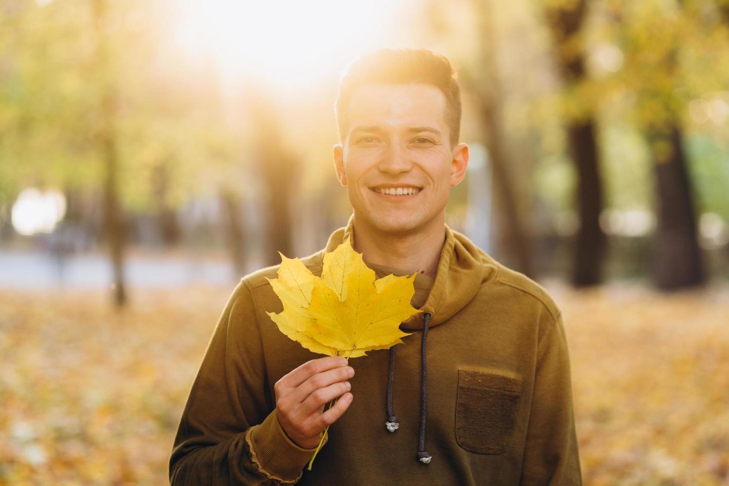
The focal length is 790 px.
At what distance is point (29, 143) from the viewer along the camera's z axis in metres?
14.4

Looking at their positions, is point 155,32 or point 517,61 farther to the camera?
point 517,61

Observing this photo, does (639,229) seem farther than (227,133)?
Yes

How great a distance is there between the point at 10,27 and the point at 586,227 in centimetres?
1221

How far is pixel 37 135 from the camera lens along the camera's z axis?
14.4 m

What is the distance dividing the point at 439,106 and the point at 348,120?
0.27 m

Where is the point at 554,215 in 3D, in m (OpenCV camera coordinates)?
(10.72, -1.54, 44.54)

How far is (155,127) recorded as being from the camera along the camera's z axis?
15.4 meters

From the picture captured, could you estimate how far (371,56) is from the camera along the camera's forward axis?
228cm

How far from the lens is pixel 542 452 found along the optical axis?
2280 mm

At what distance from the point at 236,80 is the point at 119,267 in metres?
4.22

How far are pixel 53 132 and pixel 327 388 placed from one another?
1388 cm

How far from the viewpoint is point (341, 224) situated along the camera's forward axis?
47.9m

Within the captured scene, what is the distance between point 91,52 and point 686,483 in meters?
10.7

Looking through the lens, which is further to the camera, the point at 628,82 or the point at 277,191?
the point at 277,191

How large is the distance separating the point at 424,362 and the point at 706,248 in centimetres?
2956

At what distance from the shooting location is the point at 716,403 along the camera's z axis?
8.59 m

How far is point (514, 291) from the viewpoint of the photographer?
234 centimetres

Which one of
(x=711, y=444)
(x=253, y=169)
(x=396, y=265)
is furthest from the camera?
(x=253, y=169)

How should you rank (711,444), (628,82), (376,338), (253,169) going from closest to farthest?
(376,338), (711,444), (628,82), (253,169)

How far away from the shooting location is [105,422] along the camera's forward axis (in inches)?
299

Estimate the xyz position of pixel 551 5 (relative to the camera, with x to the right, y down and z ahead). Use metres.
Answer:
(2.92, -3.71, 12.34)

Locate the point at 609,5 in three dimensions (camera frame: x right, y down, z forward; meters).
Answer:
(3.64, -3.54, 11.74)
